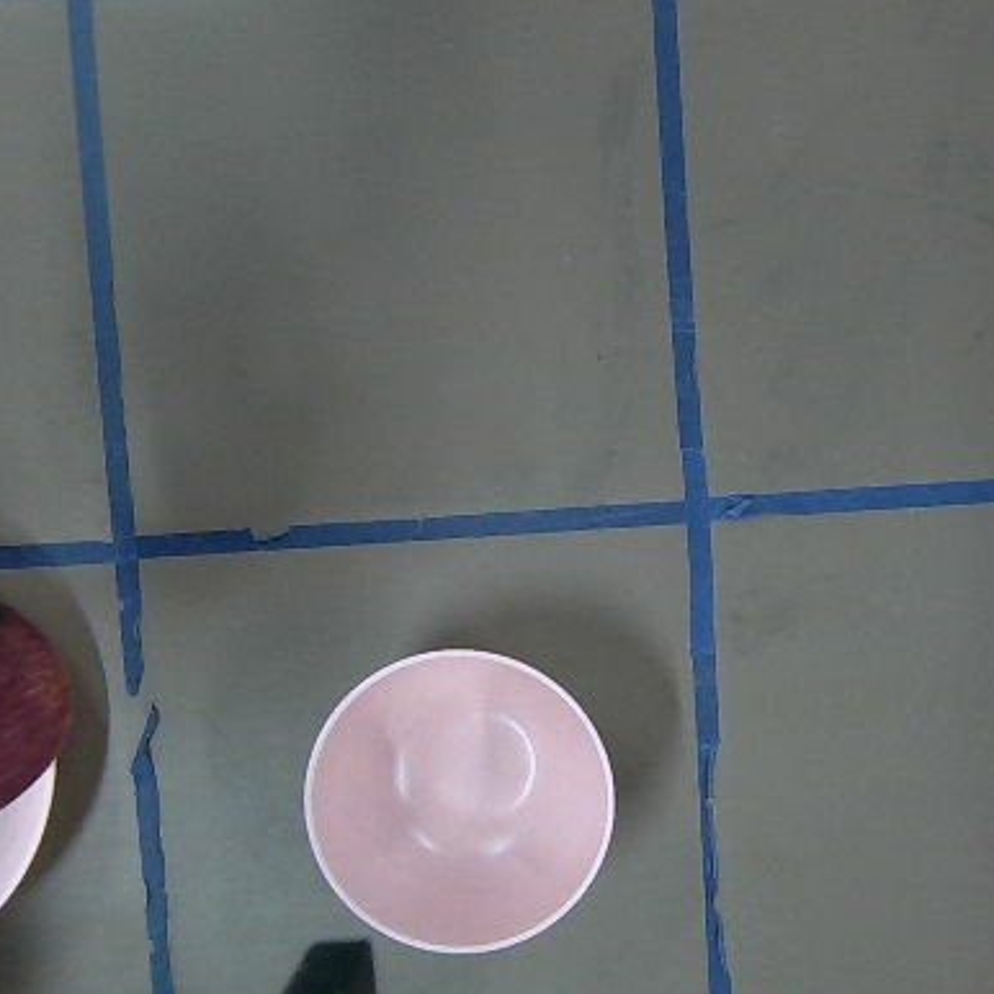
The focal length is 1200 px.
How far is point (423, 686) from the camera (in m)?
0.500
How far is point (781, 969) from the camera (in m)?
0.522
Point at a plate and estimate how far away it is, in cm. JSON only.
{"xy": [459, 773], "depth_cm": 51.2}
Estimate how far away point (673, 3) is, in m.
0.495
